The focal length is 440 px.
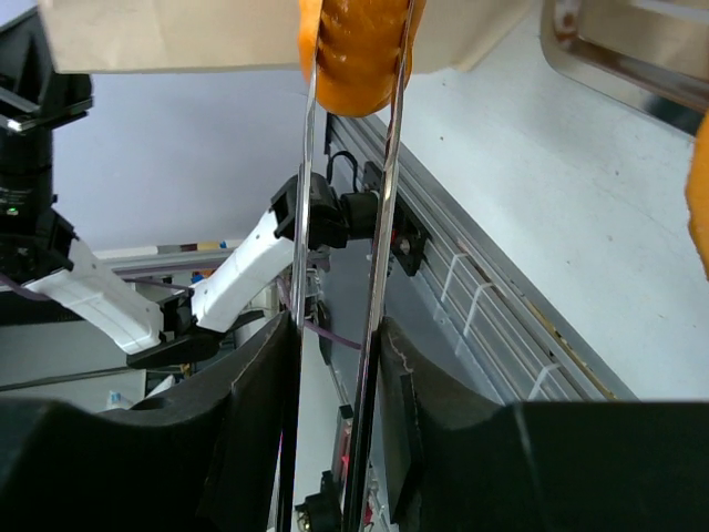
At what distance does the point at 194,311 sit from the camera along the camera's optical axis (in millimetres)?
604

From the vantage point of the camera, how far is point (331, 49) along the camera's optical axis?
133mm

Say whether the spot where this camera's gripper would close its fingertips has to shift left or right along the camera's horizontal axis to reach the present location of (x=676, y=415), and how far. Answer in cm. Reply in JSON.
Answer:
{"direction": "right", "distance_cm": 3.2}

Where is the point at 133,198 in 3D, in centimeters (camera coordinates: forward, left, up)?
(77.4, 39.7, 13.2)

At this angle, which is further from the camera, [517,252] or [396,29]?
[517,252]

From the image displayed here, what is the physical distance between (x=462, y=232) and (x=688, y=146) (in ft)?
0.745

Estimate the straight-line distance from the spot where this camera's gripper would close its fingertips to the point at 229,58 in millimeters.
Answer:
196

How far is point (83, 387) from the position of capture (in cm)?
310.8

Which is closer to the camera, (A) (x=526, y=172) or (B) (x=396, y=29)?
(B) (x=396, y=29)

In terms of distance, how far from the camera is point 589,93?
0.265 m

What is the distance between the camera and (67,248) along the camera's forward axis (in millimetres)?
477

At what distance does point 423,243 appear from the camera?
0.508 m

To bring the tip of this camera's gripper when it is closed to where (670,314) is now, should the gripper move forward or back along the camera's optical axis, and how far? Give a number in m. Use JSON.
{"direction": "forward", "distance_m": 0.082}

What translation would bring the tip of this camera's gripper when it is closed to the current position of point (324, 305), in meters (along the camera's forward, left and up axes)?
(0.879, 0.066, -0.061)

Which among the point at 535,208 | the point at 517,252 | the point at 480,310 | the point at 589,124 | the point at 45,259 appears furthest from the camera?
the point at 45,259

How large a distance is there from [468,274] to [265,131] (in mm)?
507

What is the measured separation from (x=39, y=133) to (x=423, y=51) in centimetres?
33.3

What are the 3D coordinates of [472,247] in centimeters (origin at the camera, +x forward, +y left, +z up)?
(42.2, -11.4, 2.4)

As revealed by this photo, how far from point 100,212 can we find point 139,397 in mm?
2776

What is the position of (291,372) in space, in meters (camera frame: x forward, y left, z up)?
(0.114, 0.016, -0.026)

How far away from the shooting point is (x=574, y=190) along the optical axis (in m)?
0.285

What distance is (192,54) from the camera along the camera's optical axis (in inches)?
9.94

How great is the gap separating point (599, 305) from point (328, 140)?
0.651 meters

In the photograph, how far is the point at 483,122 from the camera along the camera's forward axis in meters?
0.371

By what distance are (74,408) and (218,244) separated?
0.900 meters

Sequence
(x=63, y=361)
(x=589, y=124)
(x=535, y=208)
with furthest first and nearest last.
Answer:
(x=63, y=361) > (x=535, y=208) > (x=589, y=124)

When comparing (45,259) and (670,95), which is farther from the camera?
(45,259)
